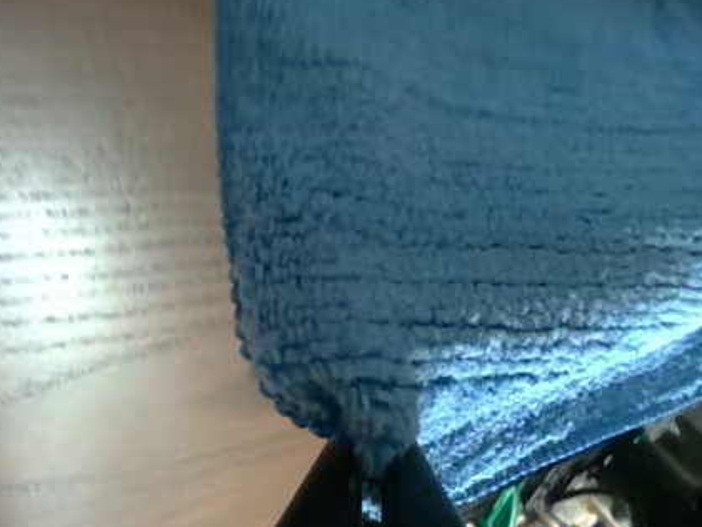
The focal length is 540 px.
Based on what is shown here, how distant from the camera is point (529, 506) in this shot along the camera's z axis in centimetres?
42.5

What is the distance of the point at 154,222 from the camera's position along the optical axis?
5.94 inches

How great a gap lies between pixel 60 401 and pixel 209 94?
0.361 ft

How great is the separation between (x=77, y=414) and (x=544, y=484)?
369 mm

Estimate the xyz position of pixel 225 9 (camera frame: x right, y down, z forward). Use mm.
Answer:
(-29, -58, 125)

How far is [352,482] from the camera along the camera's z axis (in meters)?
0.07

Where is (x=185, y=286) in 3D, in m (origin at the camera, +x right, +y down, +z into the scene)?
(-0.051, 0.007, 0.170)

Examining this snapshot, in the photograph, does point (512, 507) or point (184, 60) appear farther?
point (512, 507)

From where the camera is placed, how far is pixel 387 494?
2.86 inches

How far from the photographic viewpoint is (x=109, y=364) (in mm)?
174

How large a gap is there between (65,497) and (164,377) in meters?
0.07

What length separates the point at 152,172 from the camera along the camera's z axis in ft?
0.47

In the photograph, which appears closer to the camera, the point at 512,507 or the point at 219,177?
the point at 219,177

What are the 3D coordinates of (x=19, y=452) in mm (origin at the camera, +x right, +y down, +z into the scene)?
(-109, 62, 179)

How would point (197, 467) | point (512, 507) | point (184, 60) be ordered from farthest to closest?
point (512, 507)
point (197, 467)
point (184, 60)

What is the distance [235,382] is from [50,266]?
88 millimetres

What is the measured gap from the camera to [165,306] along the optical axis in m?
0.17

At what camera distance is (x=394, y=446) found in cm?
8.3

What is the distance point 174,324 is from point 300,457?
0.417ft

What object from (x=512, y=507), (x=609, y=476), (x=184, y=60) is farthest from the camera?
(x=609, y=476)

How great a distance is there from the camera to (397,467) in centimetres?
7.6

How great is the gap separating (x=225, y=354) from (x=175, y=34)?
0.11 m

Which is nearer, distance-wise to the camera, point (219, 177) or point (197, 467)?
point (219, 177)
